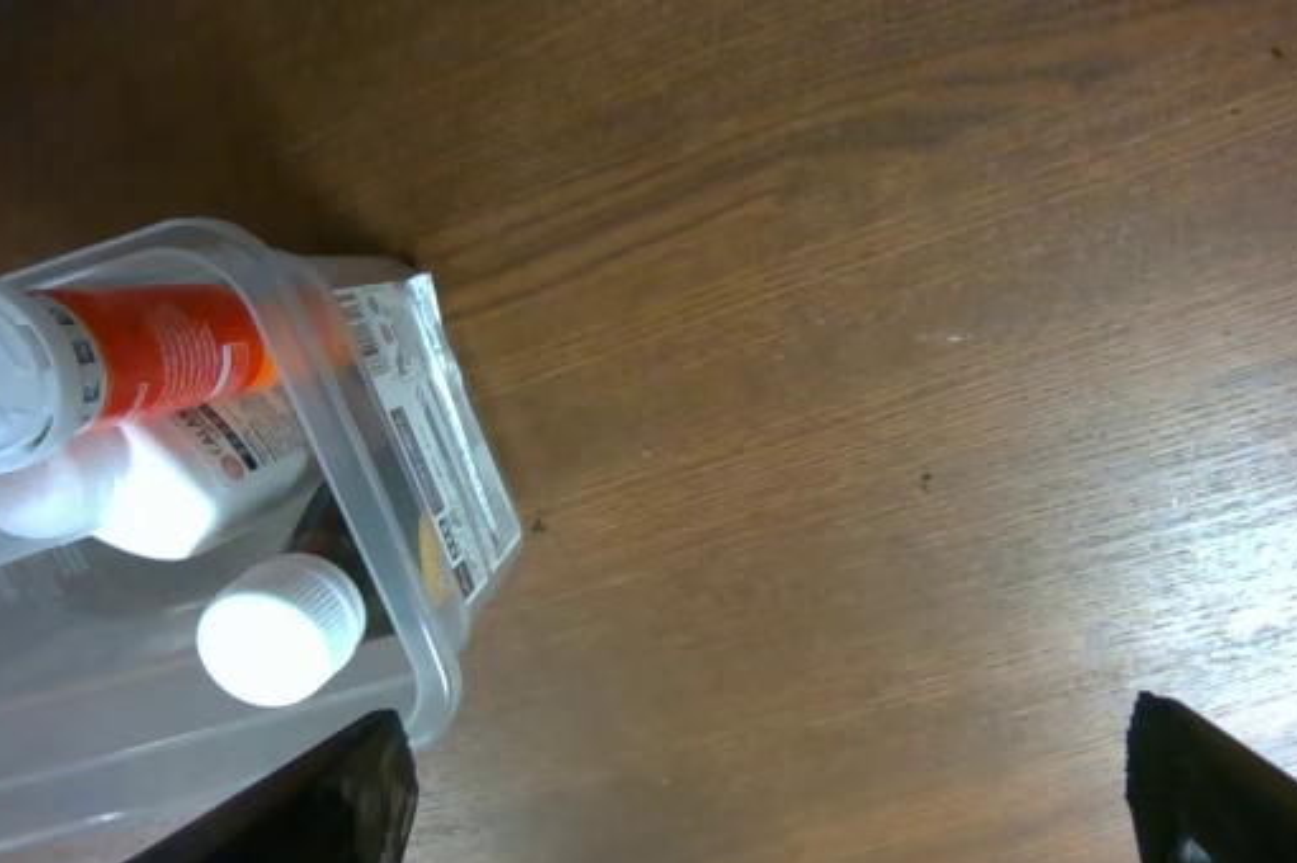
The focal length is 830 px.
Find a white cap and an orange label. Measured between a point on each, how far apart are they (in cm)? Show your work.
White cap: pixel (283, 620), depth ≈ 17.6 cm
Orange label: pixel (176, 331), depth ≈ 16.7 cm
Offset in the image plane ≈ 6.3 cm
Depth offset = 17.6 − 16.7 = 0.9 cm
Total distance = √(offset in the image plane² + depth offset²) = √(6.3² + 0.9²) = 6.4 cm
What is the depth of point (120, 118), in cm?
26.1
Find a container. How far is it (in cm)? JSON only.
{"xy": [87, 724], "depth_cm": 29.7}
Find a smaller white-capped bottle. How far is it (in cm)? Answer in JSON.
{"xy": [166, 483], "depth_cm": 18.3}
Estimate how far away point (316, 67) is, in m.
0.253
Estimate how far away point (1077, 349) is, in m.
0.261
